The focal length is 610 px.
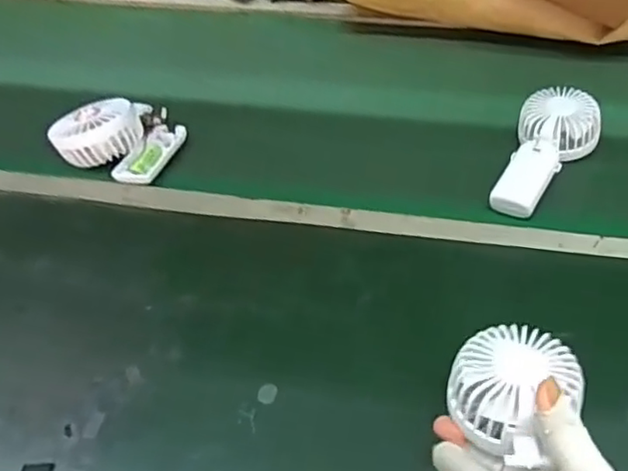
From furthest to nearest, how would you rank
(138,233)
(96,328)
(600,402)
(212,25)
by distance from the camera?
(212,25) → (138,233) → (96,328) → (600,402)

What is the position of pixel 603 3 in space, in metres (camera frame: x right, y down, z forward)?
(0.366, -0.295, 0.730)

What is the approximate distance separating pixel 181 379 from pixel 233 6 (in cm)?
65.6

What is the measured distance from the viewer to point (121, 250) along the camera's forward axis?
2.094 feet

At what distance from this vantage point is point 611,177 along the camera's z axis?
25.69 inches

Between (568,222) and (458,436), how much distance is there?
404mm

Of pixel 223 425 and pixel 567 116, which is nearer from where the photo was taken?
pixel 223 425

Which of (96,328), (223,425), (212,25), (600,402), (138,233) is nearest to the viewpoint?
(600,402)

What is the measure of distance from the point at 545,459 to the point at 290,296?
0.269m

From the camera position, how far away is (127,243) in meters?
0.642

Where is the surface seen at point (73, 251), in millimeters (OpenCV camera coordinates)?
(-221, 18, 655)

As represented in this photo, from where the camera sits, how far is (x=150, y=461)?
472 millimetres

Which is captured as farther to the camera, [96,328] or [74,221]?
[74,221]

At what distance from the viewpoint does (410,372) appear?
48.0 centimetres

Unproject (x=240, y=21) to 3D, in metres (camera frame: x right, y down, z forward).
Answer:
(-0.097, -0.316, 0.979)

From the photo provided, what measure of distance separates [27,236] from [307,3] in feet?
1.730

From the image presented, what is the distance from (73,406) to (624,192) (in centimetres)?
58.0

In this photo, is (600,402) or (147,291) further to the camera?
(147,291)

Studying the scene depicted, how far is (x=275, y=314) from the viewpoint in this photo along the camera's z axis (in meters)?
0.536

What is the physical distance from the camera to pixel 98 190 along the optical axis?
73.9 cm

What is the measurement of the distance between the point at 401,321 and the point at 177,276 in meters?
0.215

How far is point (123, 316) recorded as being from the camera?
575mm

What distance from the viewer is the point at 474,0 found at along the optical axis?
801 mm
